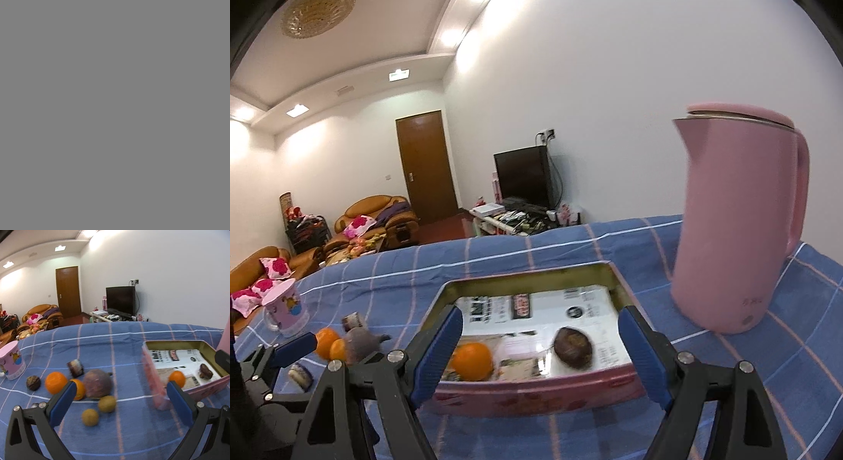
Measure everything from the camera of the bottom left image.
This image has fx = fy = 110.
> Checking: how far is point (x=76, y=391) from my camera right now, in cm? Tell me briefly.
The estimated depth of point (x=76, y=391) from the camera is 10.2cm.
> distance from camera to the tin seen at (x=191, y=390), in cm? Answer in a sentence.
The picture puts the tin seen at (x=191, y=390) at a depth of 11.8cm.
> In terms of depth, which comes first from the camera: point (x=125, y=413) or point (x=159, y=440)? Answer in a sentence.
Between point (x=125, y=413) and point (x=159, y=440), the one more in the foreground is point (x=159, y=440).
> From the camera, how far is point (x=176, y=299), in cm? Tell me briefly.
Measured from the camera, point (x=176, y=299) is 100.8cm away.
> Work out how far point (x=162, y=310) is from the camera's viewpoint. Report lengths in cm. Answer in a sentence.
Relative to the camera, point (x=162, y=310) sits at a depth of 123.5cm.
> In terms of depth, which comes first from the camera: point (x=194, y=305) or point (x=115, y=273)? Answer in a sentence.
Weighing point (x=194, y=305) against point (x=115, y=273) for camera distance, the nearer is point (x=194, y=305).
> How far is point (x=159, y=440) located from the tin seen at (x=191, y=390), in cm? Answer in a sentence.
The vector from point (x=159, y=440) to the tin seen at (x=191, y=390) has a length of 8.6cm.
> Distance of point (x=76, y=391) relative to point (x=176, y=299), in cm? Tell me briefly.
Taking depth into account, point (x=176, y=299) and point (x=76, y=391) are 129.8cm apart.
